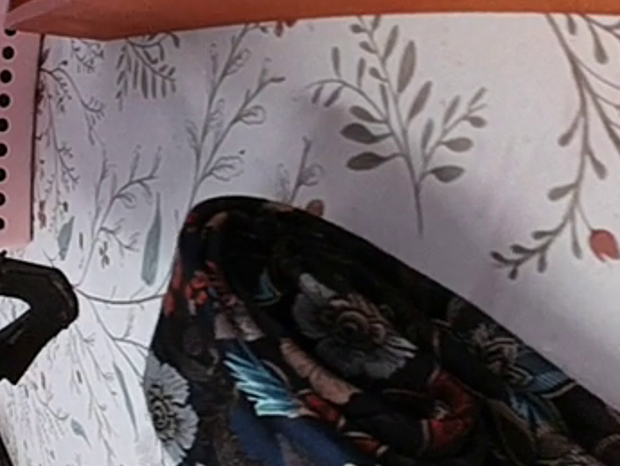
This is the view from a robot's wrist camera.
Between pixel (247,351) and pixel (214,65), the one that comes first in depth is pixel (247,351).
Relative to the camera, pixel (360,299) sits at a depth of one hundred seventeen millimetres.
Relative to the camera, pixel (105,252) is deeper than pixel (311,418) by one hundred sixty-six millimetres.
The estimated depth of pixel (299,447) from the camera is ninety-seven millimetres.
